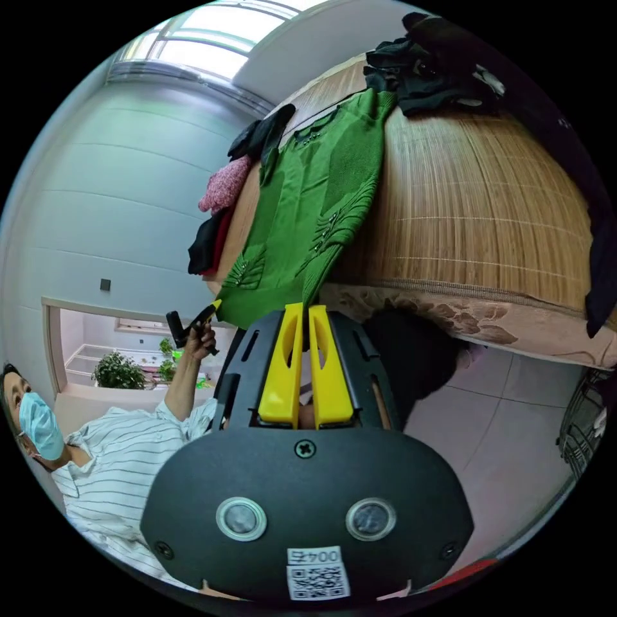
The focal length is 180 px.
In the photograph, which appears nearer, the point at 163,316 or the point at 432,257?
the point at 432,257

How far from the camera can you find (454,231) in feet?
0.65

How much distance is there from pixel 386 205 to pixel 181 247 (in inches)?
75.62

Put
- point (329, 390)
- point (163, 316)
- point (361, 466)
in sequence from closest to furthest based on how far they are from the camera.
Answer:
point (361, 466) < point (329, 390) < point (163, 316)

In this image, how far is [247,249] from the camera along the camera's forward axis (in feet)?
2.09

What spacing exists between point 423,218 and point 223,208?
3.658 ft

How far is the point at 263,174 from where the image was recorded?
0.63 metres

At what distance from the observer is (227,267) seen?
813 mm

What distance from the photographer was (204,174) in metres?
1.42

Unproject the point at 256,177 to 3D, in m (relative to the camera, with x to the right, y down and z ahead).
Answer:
(-0.302, -0.754, 0.795)

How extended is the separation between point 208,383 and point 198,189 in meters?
2.61

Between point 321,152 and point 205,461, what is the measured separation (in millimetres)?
662

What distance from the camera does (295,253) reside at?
435mm

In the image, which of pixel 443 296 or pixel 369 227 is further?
pixel 369 227

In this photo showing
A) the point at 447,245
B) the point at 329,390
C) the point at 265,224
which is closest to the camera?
the point at 329,390

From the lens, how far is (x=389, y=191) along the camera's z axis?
279 mm

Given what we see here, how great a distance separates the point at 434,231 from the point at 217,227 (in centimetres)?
108.5

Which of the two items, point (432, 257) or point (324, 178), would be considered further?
point (324, 178)

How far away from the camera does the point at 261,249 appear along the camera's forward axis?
552mm

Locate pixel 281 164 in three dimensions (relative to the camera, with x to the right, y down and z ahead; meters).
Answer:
(-0.123, -0.619, 0.585)

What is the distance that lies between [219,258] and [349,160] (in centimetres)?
86.3

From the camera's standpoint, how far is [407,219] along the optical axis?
0.25 m

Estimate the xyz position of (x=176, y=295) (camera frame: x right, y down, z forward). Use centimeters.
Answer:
(-135.2, -18.4, 150.7)
